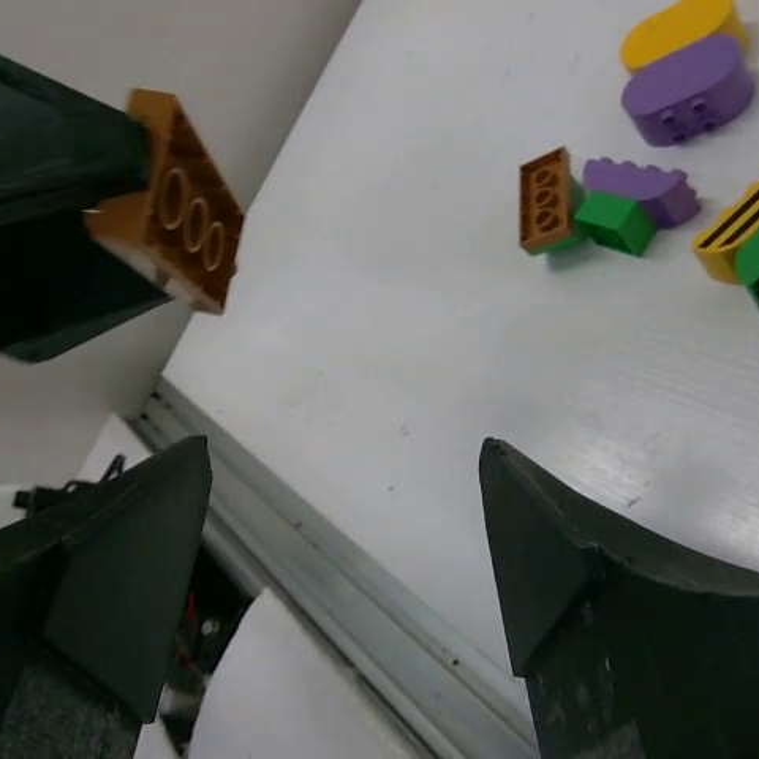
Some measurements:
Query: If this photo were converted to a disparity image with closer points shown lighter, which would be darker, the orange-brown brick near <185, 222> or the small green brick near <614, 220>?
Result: the small green brick
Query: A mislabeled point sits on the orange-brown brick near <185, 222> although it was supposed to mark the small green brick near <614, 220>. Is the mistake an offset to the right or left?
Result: left
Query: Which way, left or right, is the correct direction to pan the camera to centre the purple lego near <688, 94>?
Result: right
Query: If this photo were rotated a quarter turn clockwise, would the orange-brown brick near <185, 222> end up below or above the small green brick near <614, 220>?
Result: above
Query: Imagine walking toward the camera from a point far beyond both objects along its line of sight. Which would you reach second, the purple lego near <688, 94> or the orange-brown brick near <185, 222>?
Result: the orange-brown brick
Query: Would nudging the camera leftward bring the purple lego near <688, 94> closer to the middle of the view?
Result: no
